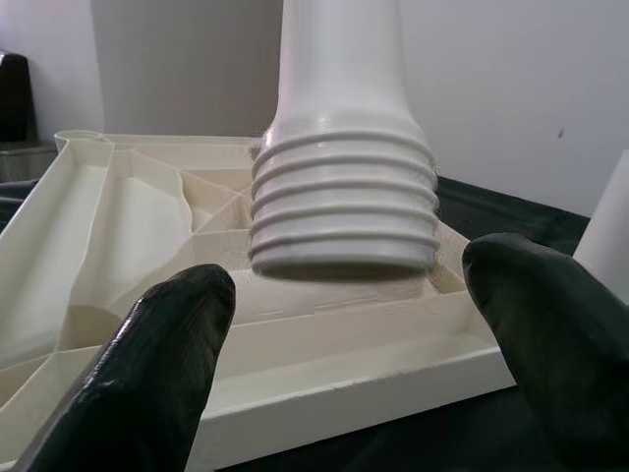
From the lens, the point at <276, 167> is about 3.5 in away.
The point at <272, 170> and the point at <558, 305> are 2.4 in apart.
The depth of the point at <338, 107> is 3.5 in.
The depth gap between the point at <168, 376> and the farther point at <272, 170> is 1.0 in.
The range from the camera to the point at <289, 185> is 3.4 in.
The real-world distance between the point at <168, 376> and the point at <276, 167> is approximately 1.9 in.
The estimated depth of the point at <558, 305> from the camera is 2.7 in.
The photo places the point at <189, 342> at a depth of 2.9 in.
